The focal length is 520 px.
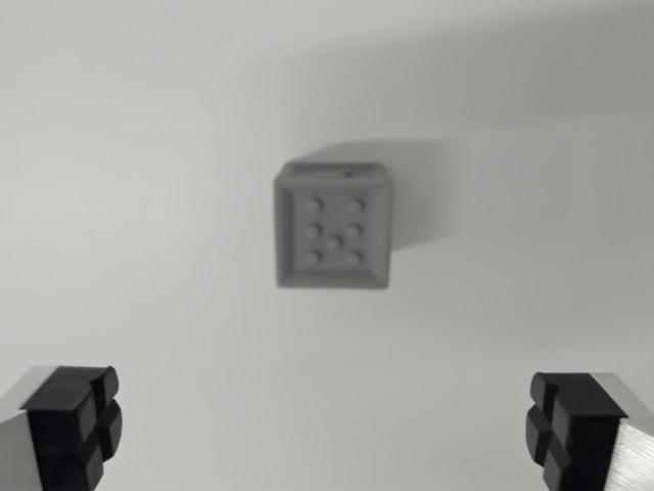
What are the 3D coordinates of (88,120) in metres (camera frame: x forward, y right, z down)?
(0.277, -0.131, -0.068)

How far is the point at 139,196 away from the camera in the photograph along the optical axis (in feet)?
0.947

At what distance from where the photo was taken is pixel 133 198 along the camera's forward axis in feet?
0.948

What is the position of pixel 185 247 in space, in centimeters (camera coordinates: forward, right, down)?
(29.6, -8.6, 0.0)

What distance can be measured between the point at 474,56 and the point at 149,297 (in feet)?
0.736

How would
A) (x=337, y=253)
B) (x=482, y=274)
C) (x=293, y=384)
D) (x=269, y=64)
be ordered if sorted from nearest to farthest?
1. (x=337, y=253)
2. (x=269, y=64)
3. (x=482, y=274)
4. (x=293, y=384)

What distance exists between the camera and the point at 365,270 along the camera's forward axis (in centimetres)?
25.0

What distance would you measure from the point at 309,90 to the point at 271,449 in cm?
22.3

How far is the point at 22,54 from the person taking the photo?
26.8 centimetres

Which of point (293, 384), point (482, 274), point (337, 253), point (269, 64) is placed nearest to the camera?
point (337, 253)

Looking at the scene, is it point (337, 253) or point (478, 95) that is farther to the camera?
point (478, 95)

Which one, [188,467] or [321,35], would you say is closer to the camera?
[321,35]

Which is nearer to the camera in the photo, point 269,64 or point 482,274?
point 269,64

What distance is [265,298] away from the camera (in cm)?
30.5

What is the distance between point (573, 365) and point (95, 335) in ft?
0.947

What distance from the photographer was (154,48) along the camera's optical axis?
0.267 metres

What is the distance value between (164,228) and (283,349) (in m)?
0.100

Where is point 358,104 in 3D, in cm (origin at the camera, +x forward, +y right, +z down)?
(27.5, 1.2, -7.5)

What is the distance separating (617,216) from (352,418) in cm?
19.6

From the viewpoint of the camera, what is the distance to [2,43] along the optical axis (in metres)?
0.267

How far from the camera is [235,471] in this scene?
0.339m

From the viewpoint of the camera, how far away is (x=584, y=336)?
0.310 metres

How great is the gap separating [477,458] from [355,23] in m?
0.272
